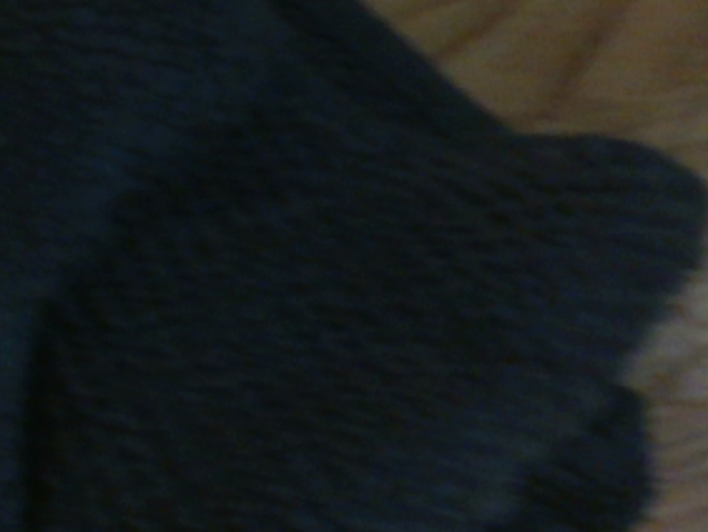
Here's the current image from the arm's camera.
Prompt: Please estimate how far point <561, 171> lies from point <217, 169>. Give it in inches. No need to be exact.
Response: 2 inches

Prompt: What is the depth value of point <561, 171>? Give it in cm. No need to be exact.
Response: 23 centimeters

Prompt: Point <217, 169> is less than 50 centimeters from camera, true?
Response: Yes

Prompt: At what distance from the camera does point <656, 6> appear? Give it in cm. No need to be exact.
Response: 26 centimeters

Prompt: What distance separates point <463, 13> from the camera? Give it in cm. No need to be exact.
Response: 26 centimeters

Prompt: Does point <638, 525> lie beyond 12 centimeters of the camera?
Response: Yes

